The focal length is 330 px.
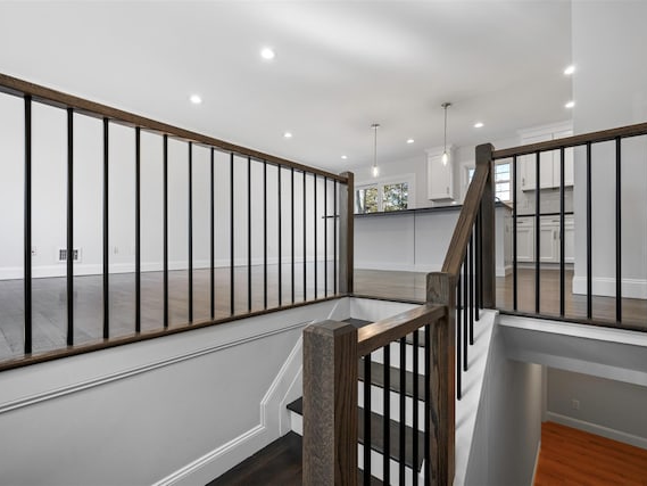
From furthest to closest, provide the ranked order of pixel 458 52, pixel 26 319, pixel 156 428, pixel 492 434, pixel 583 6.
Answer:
1. pixel 458 52
2. pixel 583 6
3. pixel 492 434
4. pixel 156 428
5. pixel 26 319

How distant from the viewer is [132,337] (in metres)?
1.34

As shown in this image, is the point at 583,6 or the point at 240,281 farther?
the point at 240,281

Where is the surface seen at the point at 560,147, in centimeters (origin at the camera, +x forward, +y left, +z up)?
(177, -128, 52)

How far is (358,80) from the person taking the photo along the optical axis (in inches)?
152

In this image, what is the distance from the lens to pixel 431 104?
14.6 feet

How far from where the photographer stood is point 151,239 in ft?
17.3

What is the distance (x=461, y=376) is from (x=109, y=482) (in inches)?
60.9

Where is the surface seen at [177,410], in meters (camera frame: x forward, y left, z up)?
(1.51, 0.67, -0.77)

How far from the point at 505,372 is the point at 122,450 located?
6.91 feet

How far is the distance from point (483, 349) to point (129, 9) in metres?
3.59

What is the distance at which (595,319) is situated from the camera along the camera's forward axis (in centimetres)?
170

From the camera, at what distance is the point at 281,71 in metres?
3.64

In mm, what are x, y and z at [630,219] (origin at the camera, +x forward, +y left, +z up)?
(2391, -2242, 175)

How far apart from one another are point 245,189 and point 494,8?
4926mm

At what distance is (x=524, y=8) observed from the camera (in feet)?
8.83

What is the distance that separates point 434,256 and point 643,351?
2.85 metres

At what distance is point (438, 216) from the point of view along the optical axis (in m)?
4.34

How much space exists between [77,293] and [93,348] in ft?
7.95

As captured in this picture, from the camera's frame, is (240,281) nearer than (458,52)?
No

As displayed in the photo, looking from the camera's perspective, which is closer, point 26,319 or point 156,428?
point 26,319

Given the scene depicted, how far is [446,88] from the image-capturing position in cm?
400

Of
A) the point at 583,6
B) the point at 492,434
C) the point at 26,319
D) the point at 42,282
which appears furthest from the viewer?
the point at 42,282
